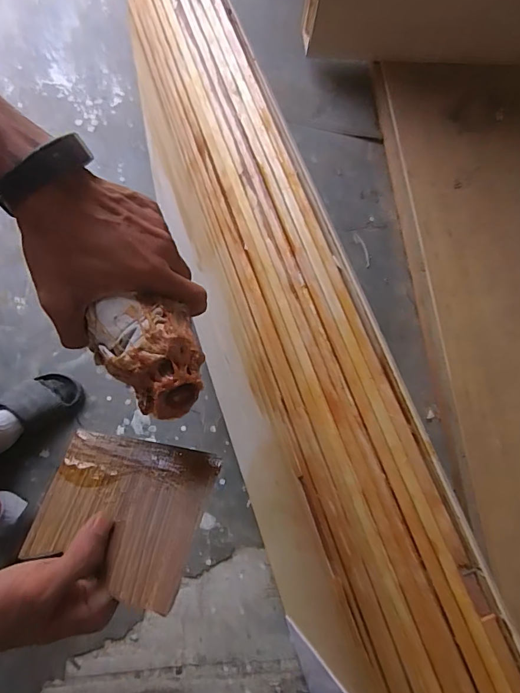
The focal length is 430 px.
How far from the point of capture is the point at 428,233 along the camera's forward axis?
3.914 feet

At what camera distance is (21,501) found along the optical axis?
88.1 centimetres

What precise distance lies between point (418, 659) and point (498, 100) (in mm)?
1625

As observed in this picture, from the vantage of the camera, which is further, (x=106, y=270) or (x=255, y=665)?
(x=255, y=665)

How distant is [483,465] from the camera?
0.918 metres

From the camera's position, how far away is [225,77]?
0.573 meters

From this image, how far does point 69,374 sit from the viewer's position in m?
1.020

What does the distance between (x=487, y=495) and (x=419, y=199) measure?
0.800 metres

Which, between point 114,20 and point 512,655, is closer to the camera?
point 512,655

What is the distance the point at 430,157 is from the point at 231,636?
53.02 inches

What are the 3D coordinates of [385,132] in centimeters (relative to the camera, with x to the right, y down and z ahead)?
(37.9, -64.4, 133.5)

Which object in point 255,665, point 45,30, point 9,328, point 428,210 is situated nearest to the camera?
point 255,665

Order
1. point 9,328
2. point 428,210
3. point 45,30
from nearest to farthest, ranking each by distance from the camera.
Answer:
point 9,328, point 428,210, point 45,30

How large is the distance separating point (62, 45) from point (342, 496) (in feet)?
5.407

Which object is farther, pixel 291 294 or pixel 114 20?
pixel 114 20

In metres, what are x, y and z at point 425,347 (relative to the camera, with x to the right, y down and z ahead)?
(0.417, 0.005, 1.098)

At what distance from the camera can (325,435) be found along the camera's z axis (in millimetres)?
430

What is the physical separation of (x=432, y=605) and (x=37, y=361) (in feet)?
3.239

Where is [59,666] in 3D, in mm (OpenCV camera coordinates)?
(-397, 636, 823)

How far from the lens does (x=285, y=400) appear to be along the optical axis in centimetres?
46.5

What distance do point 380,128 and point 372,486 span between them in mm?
1270

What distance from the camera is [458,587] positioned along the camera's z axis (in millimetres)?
370

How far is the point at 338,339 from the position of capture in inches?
17.57
